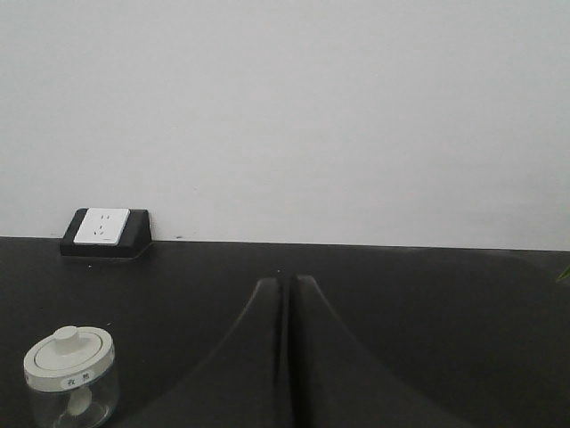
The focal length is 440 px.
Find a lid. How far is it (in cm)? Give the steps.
Pixel: (72, 357)
Edges: (62, 328), (74, 388)
Apparent size = √((74 − 62)² + (388 − 328)²) = 61 px
Actual size ≈ 6.0 cm
Depth = focal length × actual size / apparent size = 440 × 6.0 / 61 = 43.3 cm
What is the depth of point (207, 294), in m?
0.701
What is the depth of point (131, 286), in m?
0.727
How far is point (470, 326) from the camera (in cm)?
61.9
